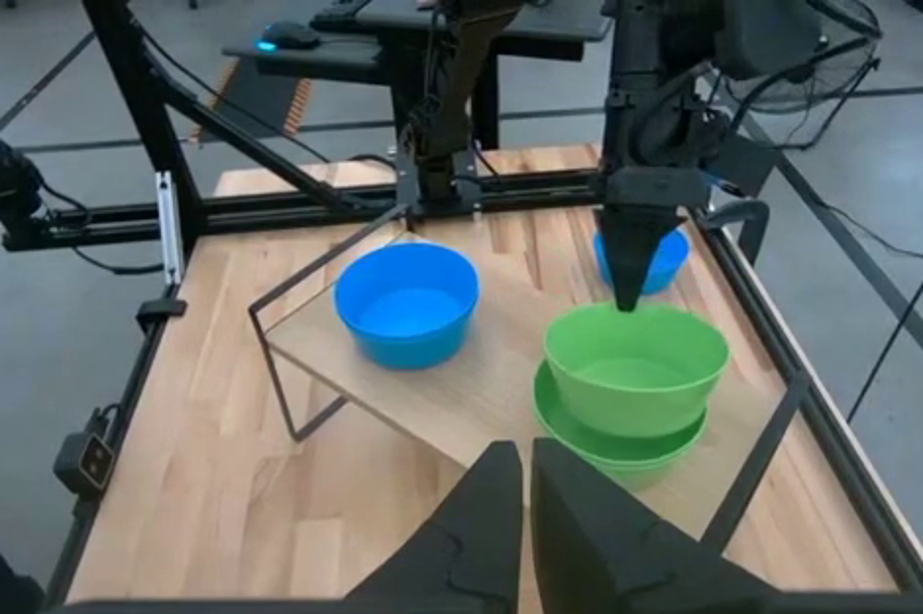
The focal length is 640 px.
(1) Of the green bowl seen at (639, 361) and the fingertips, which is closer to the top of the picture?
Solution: the green bowl seen at (639, 361)
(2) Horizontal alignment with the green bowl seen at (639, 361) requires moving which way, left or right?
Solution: right
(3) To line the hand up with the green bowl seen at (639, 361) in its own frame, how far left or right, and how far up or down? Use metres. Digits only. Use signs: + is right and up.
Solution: 0.117, -0.115
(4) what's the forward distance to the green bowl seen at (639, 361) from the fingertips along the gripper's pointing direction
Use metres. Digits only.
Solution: 0.348
